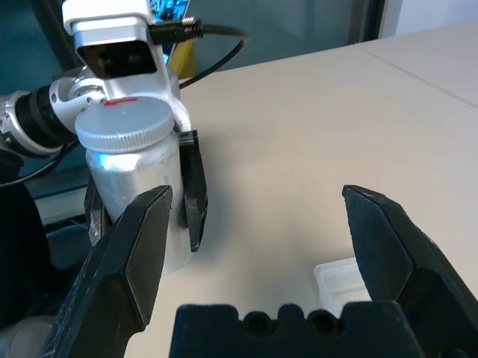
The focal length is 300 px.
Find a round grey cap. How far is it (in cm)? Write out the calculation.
Position in the image: (127, 124)
Endpoints: (77, 134), (172, 116)
Size in pixels = √((172 − 77)² + (134 − 116)²) = 97 px
Physical size ≈ 5.0 cm
Distance = focal length × physical size ÷ size in pixels = 300 × 5.0 ÷ 97 = 15.5 cm
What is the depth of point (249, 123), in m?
0.519
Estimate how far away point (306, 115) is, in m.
0.514
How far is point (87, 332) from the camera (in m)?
0.066
